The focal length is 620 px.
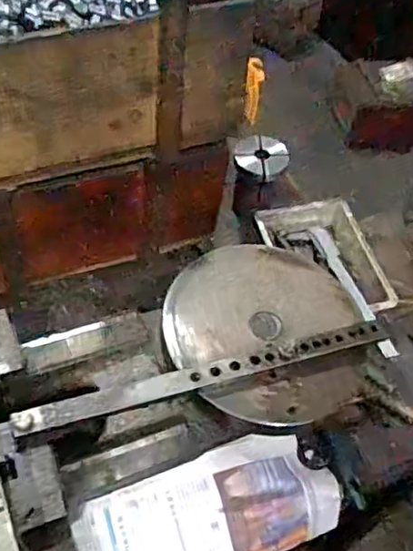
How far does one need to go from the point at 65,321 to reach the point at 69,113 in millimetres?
274

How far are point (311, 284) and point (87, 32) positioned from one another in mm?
310

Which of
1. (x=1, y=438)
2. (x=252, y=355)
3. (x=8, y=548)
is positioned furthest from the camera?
(x=252, y=355)

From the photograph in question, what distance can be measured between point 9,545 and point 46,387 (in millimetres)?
186

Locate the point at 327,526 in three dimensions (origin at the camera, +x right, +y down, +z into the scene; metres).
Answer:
(0.118, 0.247, 0.621)

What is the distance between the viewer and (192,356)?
21.25 inches

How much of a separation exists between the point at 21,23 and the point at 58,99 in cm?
8.3

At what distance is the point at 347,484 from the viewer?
0.639 metres

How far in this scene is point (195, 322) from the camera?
56.4 cm

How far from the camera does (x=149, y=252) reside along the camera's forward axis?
76.9cm

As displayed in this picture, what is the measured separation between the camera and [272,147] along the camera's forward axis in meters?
0.785

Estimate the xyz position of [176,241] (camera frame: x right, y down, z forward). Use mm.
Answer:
(-37, -42, 775)

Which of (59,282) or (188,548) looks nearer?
(188,548)

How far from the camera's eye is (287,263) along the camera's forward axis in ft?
2.047

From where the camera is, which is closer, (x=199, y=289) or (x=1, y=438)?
(x=1, y=438)

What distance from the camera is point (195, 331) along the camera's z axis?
558 millimetres

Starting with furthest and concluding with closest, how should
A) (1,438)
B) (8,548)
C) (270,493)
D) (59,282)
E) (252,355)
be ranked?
(59,282)
(270,493)
(252,355)
(1,438)
(8,548)

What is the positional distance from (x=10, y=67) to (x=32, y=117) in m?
0.051

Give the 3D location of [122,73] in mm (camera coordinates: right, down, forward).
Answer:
(-78, -188, 570)

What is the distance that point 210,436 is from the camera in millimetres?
542

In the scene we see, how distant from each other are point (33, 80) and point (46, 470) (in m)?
0.330

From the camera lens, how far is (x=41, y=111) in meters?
0.564
